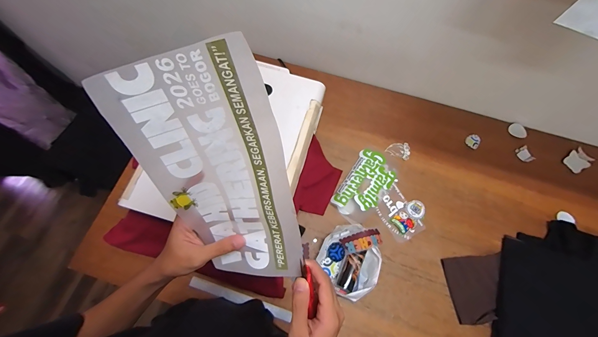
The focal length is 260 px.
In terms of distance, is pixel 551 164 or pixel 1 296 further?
pixel 1 296

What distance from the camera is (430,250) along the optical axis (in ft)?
2.60

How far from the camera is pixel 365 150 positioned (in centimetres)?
90.6

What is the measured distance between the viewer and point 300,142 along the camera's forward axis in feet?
2.35

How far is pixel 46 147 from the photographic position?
1669mm

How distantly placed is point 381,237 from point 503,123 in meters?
0.66

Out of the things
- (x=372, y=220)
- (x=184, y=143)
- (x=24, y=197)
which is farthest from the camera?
(x=24, y=197)

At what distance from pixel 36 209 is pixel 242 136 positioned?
1.96 meters

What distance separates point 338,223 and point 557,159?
32.51 inches

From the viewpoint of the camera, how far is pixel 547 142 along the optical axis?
37.56 inches

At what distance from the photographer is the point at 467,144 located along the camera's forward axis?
3.075 ft

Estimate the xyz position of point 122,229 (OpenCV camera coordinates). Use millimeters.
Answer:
(-467, 162, 696)

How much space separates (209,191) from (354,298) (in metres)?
0.57

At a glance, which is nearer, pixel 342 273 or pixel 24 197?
pixel 342 273

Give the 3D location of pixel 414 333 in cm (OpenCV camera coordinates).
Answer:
(31.6, 45.1, 72.0)

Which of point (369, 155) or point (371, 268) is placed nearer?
point (371, 268)

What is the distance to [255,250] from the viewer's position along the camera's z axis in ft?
1.11

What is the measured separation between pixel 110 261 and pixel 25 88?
1.60 m

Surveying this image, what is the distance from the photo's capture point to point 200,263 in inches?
12.91

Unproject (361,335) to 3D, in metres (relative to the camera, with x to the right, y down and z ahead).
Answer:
(0.168, 0.451, 0.710)

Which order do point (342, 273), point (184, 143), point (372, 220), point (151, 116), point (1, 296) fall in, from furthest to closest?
1. point (1, 296)
2. point (372, 220)
3. point (342, 273)
4. point (184, 143)
5. point (151, 116)

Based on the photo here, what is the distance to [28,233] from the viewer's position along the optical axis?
1472mm

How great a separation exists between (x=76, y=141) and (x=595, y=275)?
8.107ft
